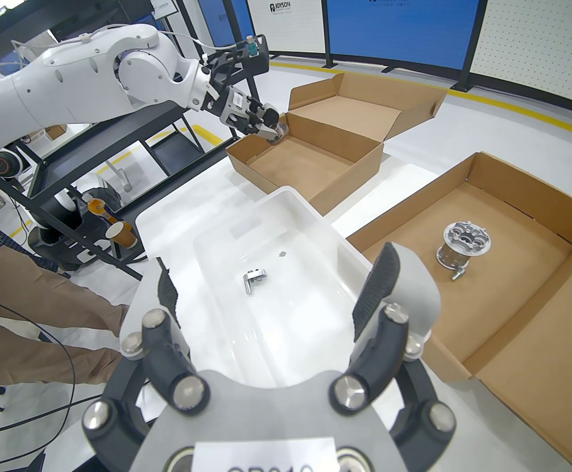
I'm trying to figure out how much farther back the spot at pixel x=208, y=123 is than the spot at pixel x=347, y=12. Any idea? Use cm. 70.2
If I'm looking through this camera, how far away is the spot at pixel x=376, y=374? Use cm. 6.0
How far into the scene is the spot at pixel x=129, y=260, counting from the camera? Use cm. 89.1
